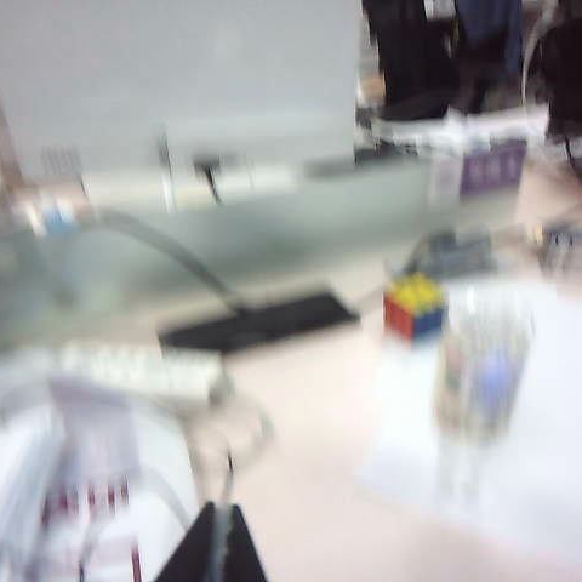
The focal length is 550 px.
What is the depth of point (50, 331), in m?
0.744
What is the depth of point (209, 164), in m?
0.881
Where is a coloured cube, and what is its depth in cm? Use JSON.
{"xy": [415, 306], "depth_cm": 66.5}
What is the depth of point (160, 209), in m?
0.710
